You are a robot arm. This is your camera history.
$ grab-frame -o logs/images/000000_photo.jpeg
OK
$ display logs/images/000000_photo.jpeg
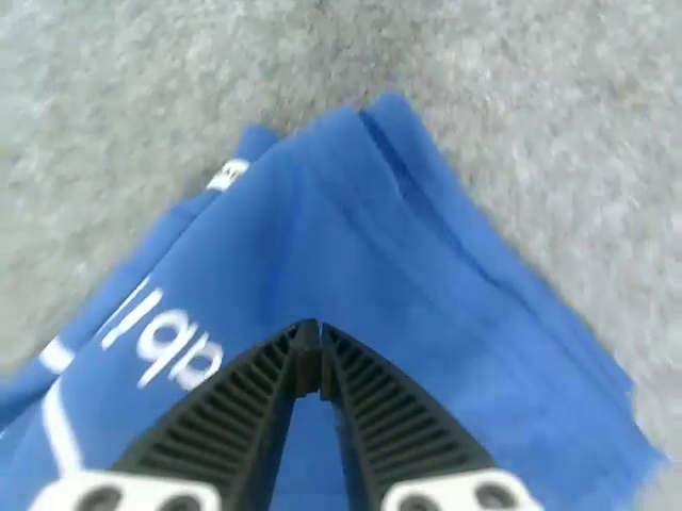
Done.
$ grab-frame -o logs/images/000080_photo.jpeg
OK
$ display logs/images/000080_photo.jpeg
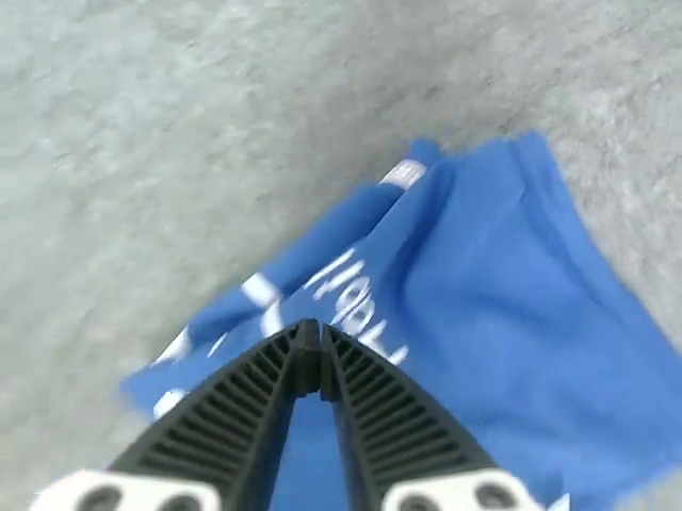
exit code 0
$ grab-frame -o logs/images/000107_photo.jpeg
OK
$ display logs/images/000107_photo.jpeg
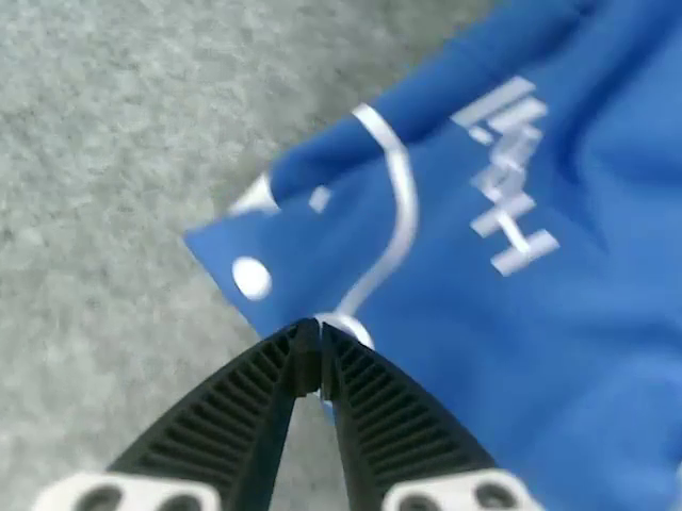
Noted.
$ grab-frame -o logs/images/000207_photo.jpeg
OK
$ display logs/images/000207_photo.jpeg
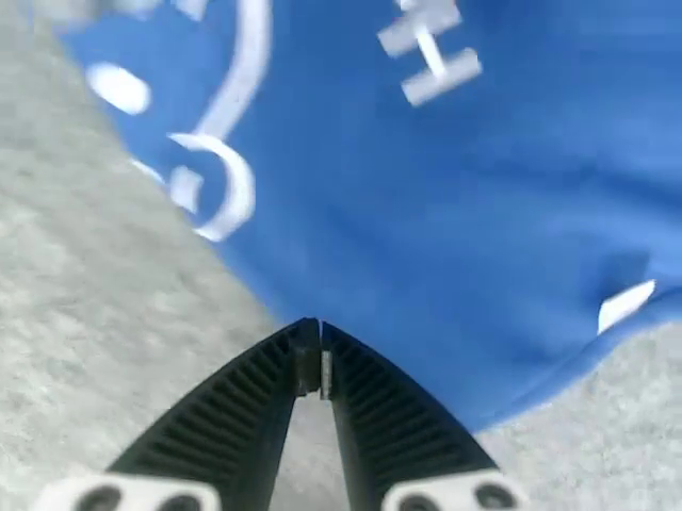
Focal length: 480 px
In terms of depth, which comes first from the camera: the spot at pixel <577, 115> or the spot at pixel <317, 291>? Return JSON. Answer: {"value": "spot at pixel <577, 115>"}
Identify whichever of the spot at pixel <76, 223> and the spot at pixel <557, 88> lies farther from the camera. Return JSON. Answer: {"value": "spot at pixel <76, 223>"}
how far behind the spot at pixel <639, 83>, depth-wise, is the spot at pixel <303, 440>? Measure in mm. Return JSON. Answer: {"value_mm": 79}
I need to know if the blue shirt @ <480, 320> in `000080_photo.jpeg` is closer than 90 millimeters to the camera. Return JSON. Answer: {"value": false}
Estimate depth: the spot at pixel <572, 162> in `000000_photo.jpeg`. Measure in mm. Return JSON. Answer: {"value_mm": 183}
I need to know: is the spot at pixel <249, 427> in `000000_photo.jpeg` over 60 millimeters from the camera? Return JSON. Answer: {"value": true}
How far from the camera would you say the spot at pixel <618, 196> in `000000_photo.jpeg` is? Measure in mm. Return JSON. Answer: {"value_mm": 182}
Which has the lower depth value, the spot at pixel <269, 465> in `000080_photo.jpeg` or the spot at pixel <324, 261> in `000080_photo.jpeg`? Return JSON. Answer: {"value": "spot at pixel <269, 465> in `000080_photo.jpeg`"}
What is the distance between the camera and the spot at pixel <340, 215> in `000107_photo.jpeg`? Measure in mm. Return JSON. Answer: {"value_mm": 146}
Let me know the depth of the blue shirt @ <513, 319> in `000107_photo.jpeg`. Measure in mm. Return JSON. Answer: {"value_mm": 158}
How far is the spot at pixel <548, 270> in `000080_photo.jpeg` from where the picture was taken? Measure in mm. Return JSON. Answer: {"value_mm": 200}
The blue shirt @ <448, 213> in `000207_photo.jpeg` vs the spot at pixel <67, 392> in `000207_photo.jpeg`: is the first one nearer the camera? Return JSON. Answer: {"value": true}
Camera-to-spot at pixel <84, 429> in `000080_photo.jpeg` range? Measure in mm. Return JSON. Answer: {"value_mm": 196}
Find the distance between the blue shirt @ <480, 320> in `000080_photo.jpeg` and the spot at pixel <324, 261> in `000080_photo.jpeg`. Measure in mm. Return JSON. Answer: {"value_mm": 68}
